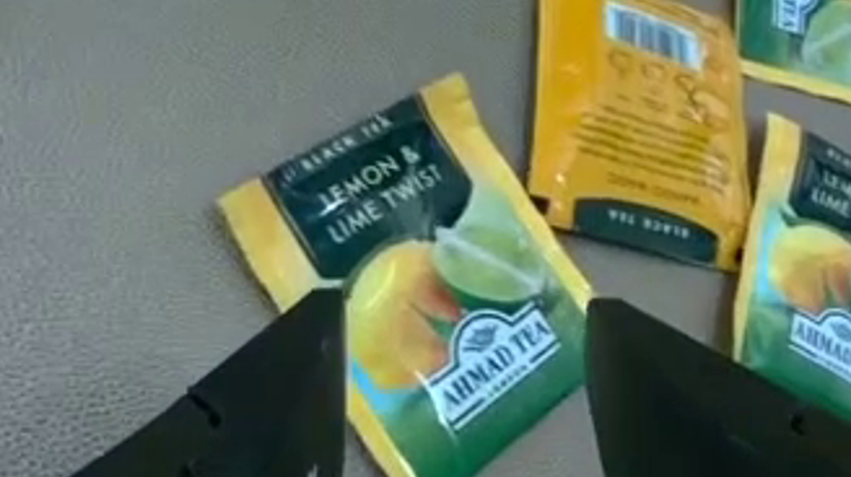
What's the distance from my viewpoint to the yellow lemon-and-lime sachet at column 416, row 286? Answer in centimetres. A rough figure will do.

Approximately 18 centimetres.

